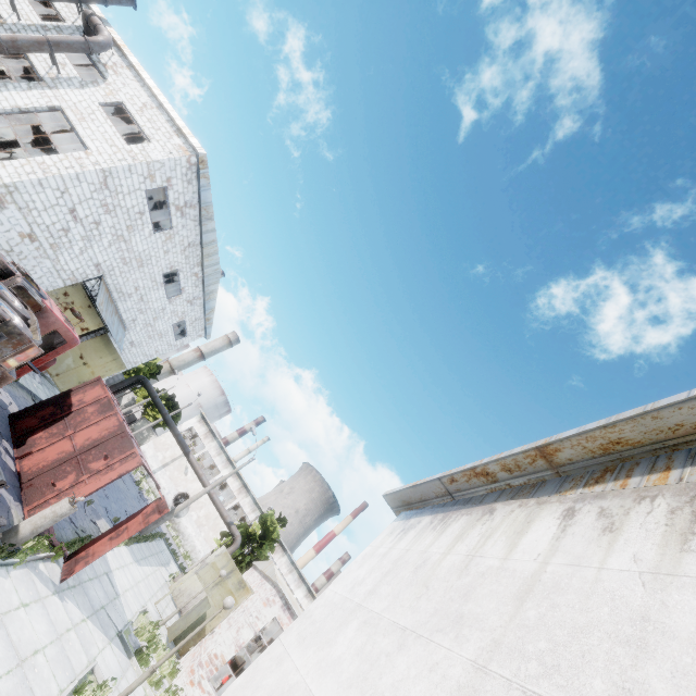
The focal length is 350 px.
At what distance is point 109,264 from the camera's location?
61.9 ft

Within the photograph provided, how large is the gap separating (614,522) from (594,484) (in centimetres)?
100

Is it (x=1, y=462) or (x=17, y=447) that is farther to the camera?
(x=17, y=447)

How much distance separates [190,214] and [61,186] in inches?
240

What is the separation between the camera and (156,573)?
72.1 feet

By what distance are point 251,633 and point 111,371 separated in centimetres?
1836

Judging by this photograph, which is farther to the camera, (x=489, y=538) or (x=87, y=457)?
(x=87, y=457)

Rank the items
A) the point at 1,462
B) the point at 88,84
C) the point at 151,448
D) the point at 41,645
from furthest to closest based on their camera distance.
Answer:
the point at 151,448, the point at 88,84, the point at 1,462, the point at 41,645

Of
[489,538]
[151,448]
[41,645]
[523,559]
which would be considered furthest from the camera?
[151,448]

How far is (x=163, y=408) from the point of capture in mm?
31047

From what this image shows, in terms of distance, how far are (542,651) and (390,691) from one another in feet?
6.24

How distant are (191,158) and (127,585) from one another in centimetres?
1981

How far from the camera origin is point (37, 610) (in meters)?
8.20

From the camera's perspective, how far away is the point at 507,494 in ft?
21.0

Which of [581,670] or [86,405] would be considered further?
[86,405]

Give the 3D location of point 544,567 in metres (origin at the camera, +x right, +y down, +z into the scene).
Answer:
(2.33, 2.60, 4.12)

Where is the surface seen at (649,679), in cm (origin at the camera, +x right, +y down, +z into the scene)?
(214, 234, 246)

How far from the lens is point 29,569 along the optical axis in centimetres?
884

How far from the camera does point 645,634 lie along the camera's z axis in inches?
108

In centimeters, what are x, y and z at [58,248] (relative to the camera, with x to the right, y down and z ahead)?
(-1356, -466, 1628)

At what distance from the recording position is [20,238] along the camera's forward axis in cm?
1486

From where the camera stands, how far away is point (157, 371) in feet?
205

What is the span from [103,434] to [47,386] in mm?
14220
